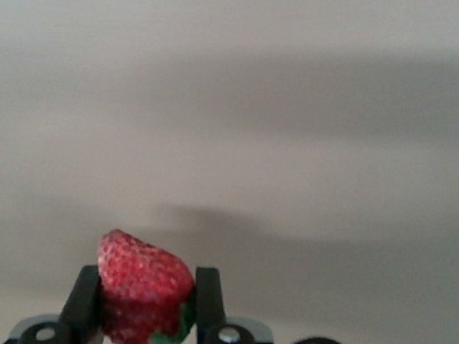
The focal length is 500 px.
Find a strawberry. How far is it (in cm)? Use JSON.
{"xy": [146, 281], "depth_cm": 14.0}
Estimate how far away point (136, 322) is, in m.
0.138
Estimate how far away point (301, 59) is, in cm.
18.5
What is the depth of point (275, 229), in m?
0.199
